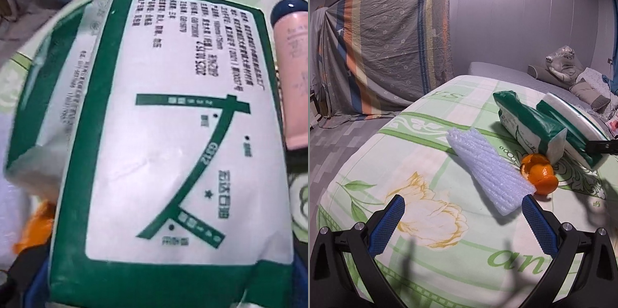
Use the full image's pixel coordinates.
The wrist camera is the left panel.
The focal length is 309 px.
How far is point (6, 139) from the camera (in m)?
0.25
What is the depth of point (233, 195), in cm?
8.6
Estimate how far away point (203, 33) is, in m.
0.12
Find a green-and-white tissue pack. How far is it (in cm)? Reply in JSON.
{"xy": [171, 147], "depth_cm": 9.4}
